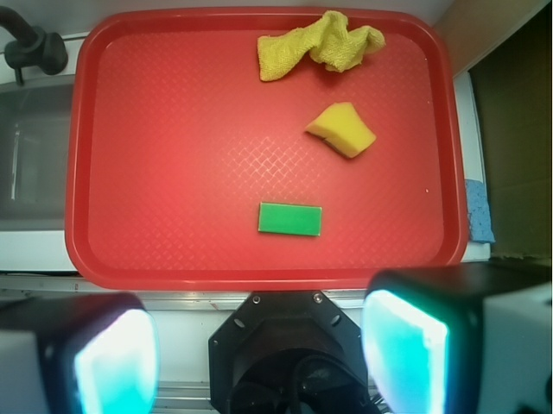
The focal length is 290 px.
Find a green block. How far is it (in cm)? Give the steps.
Position in the image: (290, 219)
Edges: (258, 217), (321, 222)
Span in the image = √((321 − 258)² + (222 − 217)²) = 63 px
Real span ≈ 6.3 cm
Distance from the camera = focal length × real span ÷ span in the image = 290 × 6.3 ÷ 63 = 29.0 cm
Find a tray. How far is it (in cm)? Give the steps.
Position in the image: (155, 172)
Edges: (69, 149), (460, 149)
Span in the image = 460 − 69 = 391 px
Real span ≈ 41.3 cm
Distance from the camera = focal length × real span ÷ span in the image = 290 × 41.3 ÷ 391 = 30.6 cm
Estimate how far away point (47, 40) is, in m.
0.284
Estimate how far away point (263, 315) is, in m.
0.271
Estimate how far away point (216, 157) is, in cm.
30.1
